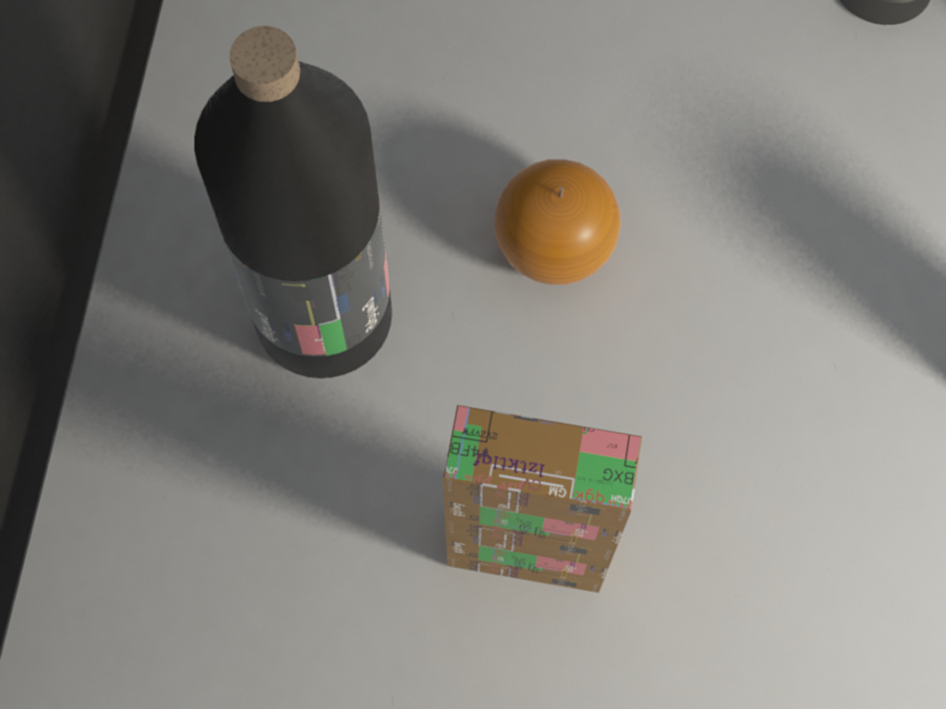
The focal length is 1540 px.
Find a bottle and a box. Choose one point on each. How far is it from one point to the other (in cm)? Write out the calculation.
Bottle: at (297, 206), depth ≈ 74.5 cm
Box: at (537, 497), depth ≈ 74.4 cm
Gap across the image ≈ 18.2 cm
Depth gap = 74.5 − 74.4 = 0.1 cm
Distance = √(gap across the image² + depth gap²) = √(18.2² + 0.1²) = 18.2 cm
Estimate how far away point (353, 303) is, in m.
0.874
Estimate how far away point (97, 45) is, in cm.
100.5
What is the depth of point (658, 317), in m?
0.981
